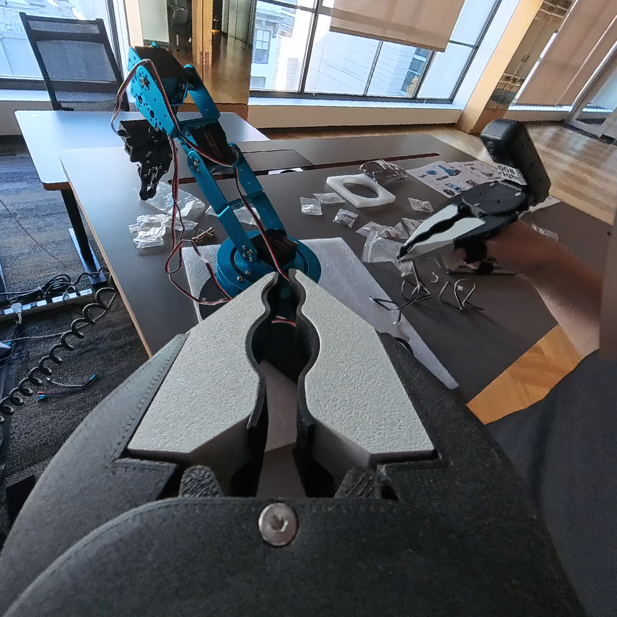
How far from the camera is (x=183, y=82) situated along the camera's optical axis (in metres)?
0.31

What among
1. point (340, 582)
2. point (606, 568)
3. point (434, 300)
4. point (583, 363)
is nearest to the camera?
point (340, 582)

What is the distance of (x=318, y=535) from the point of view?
0.05 m

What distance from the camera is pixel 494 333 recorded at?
1.632 feet

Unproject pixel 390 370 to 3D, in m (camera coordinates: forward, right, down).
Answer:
(0.085, 0.021, 0.016)

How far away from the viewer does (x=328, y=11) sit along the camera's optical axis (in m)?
3.57

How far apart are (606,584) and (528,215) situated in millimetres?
875

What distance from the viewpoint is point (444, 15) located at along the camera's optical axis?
173.10 inches

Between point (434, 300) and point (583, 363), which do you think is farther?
point (434, 300)

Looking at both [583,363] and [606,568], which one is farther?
[583,363]

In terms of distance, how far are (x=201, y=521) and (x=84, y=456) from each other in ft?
0.10

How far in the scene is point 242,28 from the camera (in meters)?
2.62

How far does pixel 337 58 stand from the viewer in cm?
404.9

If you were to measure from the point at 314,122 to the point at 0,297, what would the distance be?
391.3cm

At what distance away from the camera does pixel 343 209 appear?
0.67 meters

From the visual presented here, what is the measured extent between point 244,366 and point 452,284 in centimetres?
54.7

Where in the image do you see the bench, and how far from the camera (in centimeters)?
(515, 317), 53.9 centimeters

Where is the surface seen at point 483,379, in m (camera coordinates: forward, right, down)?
(0.426, 0.222, 0.091)
